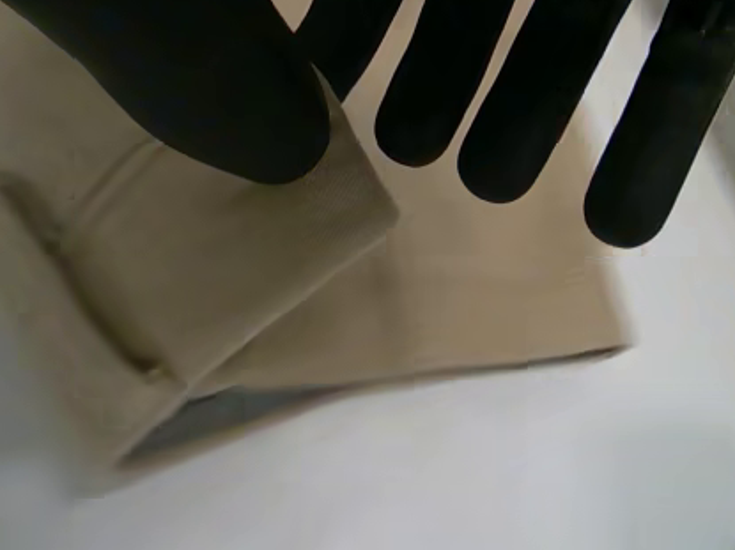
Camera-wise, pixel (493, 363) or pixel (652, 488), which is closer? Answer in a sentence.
Pixel (493, 363) is closer.
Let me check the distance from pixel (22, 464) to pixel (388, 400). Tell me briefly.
About 13 centimetres apart.
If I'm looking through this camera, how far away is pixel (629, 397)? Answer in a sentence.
The camera is 38 centimetres from pixel (629, 397).
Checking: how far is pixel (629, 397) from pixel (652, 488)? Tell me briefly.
roughly 5 centimetres
